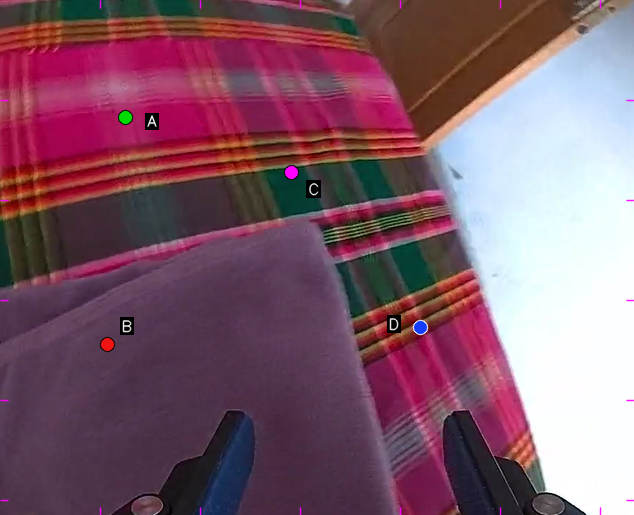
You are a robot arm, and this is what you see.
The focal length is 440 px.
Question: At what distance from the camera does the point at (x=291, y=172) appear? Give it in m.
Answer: 0.308 metres

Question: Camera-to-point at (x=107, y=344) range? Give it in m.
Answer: 0.177 metres

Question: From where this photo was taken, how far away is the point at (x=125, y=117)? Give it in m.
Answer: 0.256 metres

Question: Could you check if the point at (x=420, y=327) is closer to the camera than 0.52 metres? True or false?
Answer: true

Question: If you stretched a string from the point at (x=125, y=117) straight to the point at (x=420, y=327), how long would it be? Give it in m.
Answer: 0.252 metres

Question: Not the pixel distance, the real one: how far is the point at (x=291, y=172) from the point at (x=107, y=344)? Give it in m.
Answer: 0.180 metres

